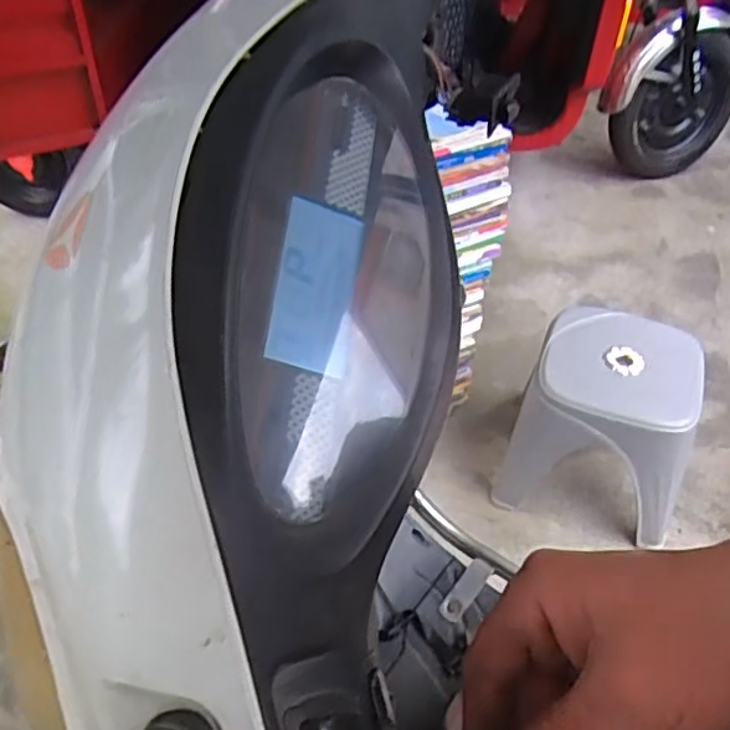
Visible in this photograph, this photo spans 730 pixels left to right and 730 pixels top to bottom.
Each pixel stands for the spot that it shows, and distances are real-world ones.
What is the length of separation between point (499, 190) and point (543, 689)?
104.1 centimetres

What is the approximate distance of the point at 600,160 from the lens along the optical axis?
7.116ft

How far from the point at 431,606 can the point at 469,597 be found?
0.052 meters

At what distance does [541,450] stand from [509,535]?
0.590 ft

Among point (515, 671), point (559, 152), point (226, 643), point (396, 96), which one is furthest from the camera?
point (559, 152)

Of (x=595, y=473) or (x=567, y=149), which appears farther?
(x=567, y=149)

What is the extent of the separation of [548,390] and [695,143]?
1.211 m

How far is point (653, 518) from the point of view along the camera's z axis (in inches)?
49.32

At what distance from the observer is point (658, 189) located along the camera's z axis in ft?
6.491

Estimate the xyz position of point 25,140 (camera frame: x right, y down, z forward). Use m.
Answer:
(-0.770, -0.508, 1.638)

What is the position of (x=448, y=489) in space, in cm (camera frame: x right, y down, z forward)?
(15.4, 22.9, 132.6)

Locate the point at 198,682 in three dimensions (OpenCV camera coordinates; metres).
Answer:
(-0.055, 0.105, 0.239)

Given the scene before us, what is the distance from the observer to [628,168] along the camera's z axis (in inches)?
88.61

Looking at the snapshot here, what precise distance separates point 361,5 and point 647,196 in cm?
178.9

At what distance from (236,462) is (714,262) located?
179.7cm

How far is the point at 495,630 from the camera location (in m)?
0.268

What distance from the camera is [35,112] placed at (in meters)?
1.572

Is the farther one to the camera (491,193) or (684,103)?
(684,103)

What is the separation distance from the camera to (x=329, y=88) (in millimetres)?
361

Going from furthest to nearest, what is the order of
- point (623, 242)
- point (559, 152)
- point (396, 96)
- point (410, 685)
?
point (559, 152), point (623, 242), point (410, 685), point (396, 96)

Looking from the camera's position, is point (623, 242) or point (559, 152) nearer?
point (623, 242)

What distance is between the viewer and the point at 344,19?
0.354 meters

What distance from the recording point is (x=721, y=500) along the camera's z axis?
1267 mm
